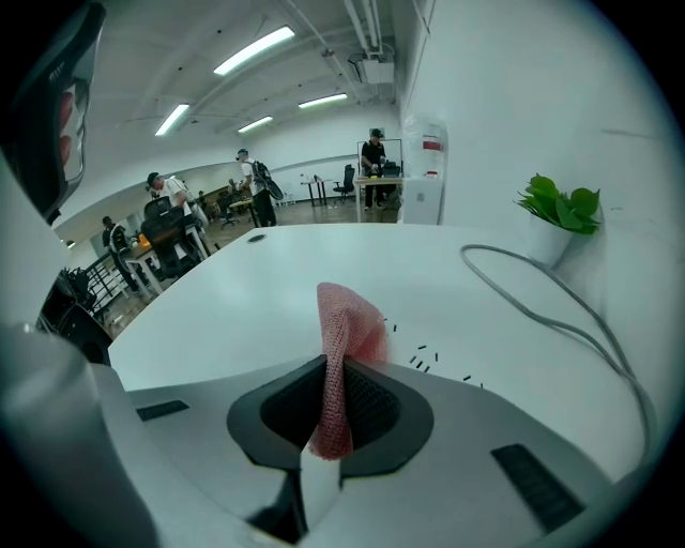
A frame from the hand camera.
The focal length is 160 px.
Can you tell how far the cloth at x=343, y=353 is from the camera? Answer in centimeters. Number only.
9.9

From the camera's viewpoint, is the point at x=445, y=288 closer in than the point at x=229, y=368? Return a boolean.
false

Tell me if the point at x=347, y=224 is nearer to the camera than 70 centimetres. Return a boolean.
true

